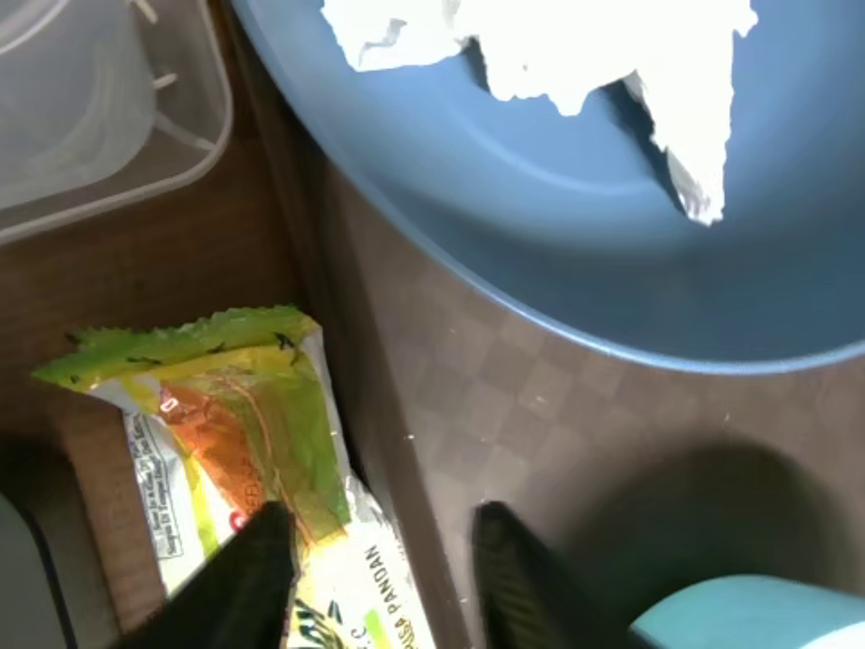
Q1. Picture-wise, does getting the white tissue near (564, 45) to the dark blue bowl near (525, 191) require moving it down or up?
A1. down

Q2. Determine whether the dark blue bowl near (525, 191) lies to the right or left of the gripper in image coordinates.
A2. right

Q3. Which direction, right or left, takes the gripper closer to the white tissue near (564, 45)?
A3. right

